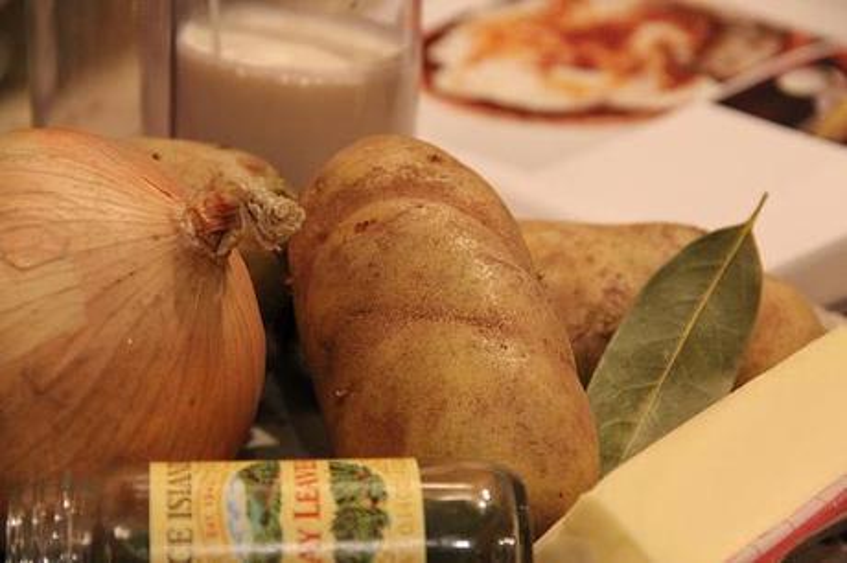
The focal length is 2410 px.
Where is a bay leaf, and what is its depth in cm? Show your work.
Pixel: (676, 341)
Edges: (603, 470), (761, 201)
Span in pixels = sqrt((761 - 603)^2 + (470 - 201)^2) = 312 px
Real span ≈ 7.3 cm
Depth = focal length * real span / span in pixels = 2410 * 7.3 / 312 = 56.4 cm
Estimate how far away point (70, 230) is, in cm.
49.3
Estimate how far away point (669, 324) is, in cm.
56.5
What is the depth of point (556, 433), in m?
0.500
